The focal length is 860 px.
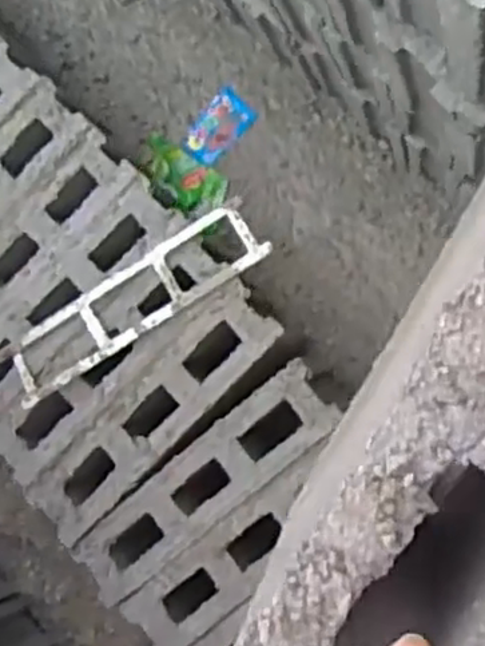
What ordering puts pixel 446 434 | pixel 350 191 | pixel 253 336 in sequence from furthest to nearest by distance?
pixel 350 191 → pixel 253 336 → pixel 446 434

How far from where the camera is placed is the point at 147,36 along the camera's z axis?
1475mm

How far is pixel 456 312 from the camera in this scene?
0.272 meters

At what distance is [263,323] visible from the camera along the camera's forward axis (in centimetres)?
109.8

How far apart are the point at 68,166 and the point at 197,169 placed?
0.921 ft

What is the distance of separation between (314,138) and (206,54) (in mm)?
236

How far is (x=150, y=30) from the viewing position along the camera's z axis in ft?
4.831

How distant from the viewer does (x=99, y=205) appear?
118.5cm

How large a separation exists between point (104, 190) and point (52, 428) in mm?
325

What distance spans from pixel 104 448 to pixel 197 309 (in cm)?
22.1

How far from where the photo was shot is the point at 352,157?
1371mm

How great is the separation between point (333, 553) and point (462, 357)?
8.0 centimetres

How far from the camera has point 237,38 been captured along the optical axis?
4.757ft

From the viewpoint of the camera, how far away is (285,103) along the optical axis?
1.408 meters

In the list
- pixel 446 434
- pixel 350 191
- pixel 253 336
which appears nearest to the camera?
pixel 446 434

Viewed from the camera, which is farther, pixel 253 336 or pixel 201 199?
pixel 201 199

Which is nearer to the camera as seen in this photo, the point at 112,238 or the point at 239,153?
the point at 112,238

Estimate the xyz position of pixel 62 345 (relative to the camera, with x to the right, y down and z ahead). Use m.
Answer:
(-0.239, 0.031, 1.167)

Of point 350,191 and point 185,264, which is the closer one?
point 185,264

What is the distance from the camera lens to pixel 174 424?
1.131 metres

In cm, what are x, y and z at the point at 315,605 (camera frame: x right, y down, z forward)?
(2.5, 9.8, 29.5)

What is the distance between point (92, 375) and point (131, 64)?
0.601 metres

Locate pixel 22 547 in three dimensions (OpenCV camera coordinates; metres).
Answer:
(-0.366, 0.375, 1.454)
